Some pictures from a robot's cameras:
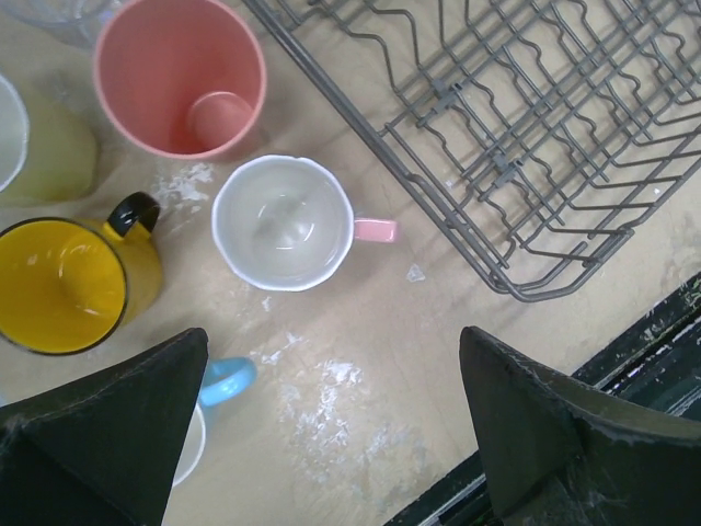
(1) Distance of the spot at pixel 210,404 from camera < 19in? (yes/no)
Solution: Yes
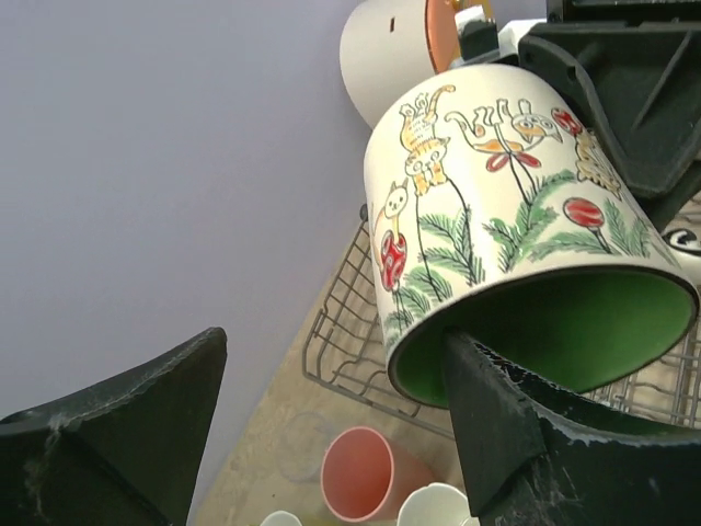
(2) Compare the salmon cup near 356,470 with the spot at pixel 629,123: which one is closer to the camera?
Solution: The spot at pixel 629,123
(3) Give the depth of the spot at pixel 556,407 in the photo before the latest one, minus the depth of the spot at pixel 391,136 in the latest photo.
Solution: -3.7in
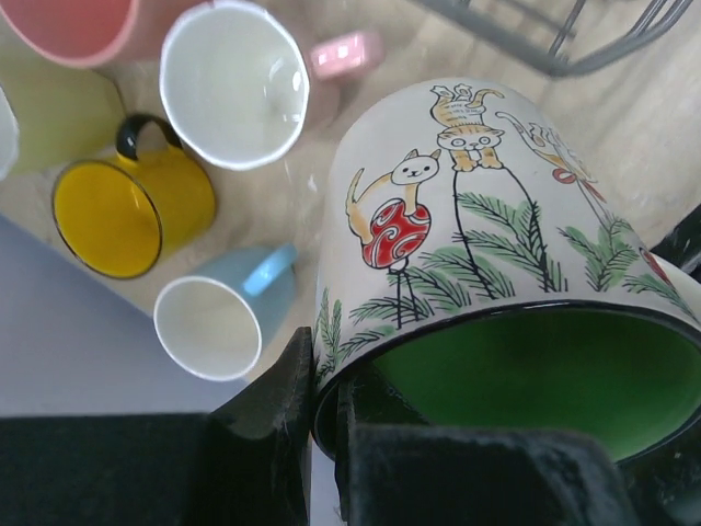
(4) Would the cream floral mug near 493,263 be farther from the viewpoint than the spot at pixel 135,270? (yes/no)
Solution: No
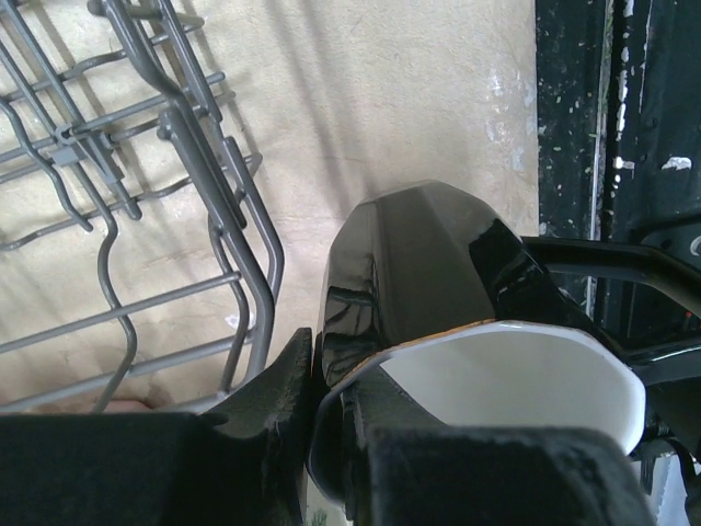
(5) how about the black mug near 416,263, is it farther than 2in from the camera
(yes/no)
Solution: Yes
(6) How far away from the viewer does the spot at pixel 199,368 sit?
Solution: Around 10.6in
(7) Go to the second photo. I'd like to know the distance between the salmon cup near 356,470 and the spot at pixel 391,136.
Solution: Around 16.4in
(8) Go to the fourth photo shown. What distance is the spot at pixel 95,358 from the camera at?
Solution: Around 10.3in
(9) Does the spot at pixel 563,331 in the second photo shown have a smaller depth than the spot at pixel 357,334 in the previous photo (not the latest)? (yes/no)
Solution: No
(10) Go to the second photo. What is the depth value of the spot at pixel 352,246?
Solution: Around 29.3in
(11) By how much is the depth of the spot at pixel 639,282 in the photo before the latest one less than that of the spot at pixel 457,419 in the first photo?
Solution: 12.7in
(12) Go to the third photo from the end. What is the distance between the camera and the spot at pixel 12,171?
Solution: Around 17.9in
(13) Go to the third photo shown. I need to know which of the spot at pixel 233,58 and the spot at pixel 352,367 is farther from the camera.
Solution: The spot at pixel 233,58
